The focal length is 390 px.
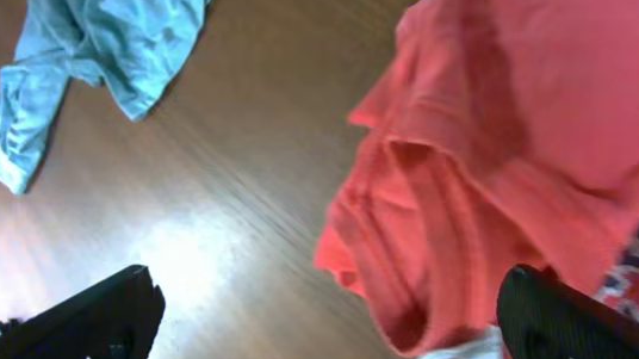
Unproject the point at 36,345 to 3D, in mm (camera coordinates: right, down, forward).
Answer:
(-45, 26, 62)

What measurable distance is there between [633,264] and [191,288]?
11.85 inches

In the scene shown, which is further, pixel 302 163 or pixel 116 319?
pixel 302 163

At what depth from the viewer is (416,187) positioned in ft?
0.494

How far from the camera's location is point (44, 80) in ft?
1.454

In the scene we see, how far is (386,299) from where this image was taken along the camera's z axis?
0.583 ft

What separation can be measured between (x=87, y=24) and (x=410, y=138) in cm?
39.0

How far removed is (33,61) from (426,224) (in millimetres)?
483

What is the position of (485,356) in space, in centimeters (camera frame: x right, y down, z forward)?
(6.4, 6.8, 14.6)

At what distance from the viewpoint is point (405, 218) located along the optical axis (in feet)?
0.548

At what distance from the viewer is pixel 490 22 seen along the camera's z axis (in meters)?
0.146

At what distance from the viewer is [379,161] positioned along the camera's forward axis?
16.7 centimetres

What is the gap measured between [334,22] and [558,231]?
0.696ft

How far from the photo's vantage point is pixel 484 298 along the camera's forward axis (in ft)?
0.463

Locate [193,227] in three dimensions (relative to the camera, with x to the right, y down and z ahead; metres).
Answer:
(-0.108, 0.041, 0.334)

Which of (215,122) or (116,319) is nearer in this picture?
(116,319)

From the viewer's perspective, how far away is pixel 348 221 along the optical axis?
0.594ft

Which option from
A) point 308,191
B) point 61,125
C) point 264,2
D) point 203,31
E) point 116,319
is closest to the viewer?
point 116,319

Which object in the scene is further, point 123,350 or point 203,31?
point 203,31

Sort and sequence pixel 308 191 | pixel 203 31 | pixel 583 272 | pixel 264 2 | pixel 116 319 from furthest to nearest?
1. pixel 203 31
2. pixel 264 2
3. pixel 308 191
4. pixel 583 272
5. pixel 116 319

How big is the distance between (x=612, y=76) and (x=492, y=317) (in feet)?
0.308

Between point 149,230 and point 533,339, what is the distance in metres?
0.348

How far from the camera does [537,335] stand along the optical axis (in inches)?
3.11
